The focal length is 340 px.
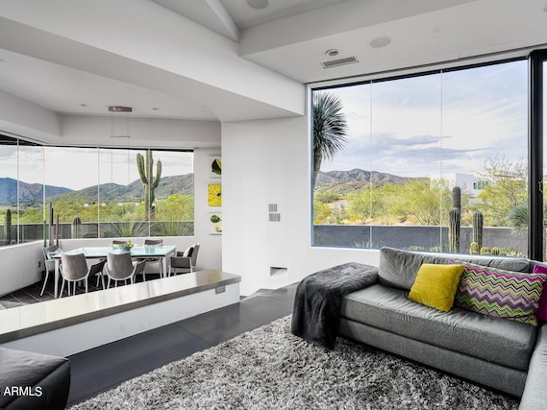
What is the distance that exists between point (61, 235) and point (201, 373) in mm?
6278

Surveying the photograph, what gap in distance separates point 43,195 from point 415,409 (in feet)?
25.2

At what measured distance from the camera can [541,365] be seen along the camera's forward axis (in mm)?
1835

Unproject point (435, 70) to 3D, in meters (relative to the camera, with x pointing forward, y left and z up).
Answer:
(4.46, -2.17, 1.81)

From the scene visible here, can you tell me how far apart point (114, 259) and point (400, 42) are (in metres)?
5.08

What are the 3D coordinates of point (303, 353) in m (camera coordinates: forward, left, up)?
(2.69, -0.24, -1.20)

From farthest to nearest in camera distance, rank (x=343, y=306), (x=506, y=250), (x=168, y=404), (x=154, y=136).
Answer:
(x=154, y=136)
(x=506, y=250)
(x=343, y=306)
(x=168, y=404)

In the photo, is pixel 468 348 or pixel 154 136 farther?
pixel 154 136

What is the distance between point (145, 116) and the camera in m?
7.10

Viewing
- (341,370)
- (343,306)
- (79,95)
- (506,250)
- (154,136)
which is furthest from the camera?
(154,136)

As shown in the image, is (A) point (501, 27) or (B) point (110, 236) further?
(B) point (110, 236)

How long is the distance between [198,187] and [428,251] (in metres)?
5.12

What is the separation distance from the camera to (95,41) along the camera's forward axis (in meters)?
2.74

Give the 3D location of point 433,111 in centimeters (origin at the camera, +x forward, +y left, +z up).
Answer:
(452, -217, 127)

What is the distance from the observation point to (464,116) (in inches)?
169

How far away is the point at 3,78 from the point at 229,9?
348cm

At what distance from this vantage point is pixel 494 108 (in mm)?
4139

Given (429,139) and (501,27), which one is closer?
(501,27)

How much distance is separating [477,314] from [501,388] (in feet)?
1.83

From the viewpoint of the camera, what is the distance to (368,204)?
497cm

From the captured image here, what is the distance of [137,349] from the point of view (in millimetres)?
2791

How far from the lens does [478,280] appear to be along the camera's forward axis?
2631 mm

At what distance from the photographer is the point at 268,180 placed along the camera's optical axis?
5.37m
